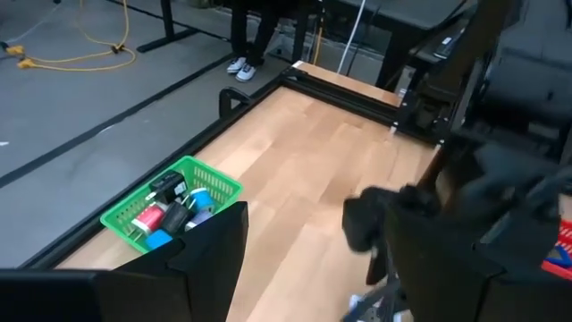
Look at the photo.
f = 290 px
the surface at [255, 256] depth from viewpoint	41 cm
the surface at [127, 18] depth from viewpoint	307 cm
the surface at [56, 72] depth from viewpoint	219 cm
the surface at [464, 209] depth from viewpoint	18 cm
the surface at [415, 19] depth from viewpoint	91 cm
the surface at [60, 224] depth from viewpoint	131 cm
